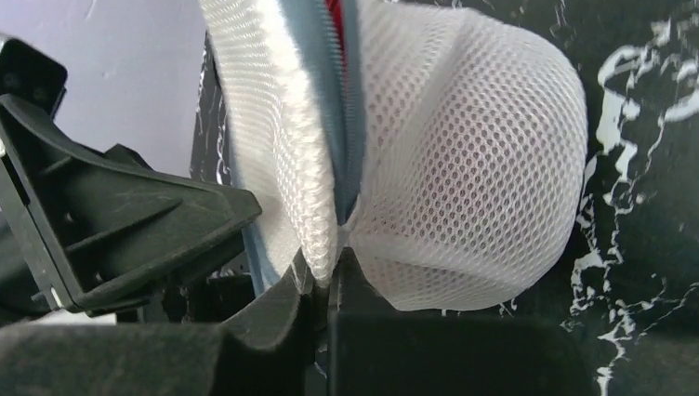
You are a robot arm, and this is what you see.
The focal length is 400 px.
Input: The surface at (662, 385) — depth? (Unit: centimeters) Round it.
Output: 18 centimetres
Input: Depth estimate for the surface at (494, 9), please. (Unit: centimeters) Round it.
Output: 25 centimetres
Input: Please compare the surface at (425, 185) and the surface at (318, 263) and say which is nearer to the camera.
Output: The surface at (318, 263)
